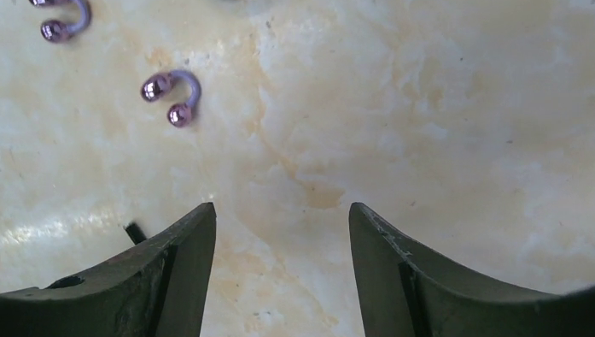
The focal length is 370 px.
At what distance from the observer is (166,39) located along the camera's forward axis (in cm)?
18.9

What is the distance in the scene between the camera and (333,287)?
21.4 cm

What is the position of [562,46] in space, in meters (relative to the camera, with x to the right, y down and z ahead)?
(0.117, -0.054, 0.162)

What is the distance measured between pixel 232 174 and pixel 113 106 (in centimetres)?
7.7

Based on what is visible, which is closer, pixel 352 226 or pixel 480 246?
pixel 352 226

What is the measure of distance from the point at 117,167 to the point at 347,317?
161 mm

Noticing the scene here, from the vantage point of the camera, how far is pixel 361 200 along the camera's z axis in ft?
0.645

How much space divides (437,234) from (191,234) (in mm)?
137

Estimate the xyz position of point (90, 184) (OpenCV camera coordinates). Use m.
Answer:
(-0.125, 0.010, 0.221)

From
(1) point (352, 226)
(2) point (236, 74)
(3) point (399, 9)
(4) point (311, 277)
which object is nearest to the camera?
(1) point (352, 226)

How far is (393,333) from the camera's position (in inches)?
3.52

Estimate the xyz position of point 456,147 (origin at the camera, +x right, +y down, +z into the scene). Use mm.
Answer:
(78, -10, 181)

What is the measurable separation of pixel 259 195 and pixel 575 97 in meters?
0.160

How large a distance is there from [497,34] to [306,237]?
0.449ft

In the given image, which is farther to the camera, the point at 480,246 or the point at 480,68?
the point at 480,246

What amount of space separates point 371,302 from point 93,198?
0.610 feet

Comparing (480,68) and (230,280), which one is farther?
(230,280)

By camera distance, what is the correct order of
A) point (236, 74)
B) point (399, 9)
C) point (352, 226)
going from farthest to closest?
point (236, 74) > point (399, 9) > point (352, 226)

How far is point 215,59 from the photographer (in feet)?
0.616

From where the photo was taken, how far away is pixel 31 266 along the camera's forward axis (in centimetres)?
24.7

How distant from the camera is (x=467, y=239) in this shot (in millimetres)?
193

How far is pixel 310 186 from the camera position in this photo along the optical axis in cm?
19.9

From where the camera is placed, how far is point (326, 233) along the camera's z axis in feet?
0.673
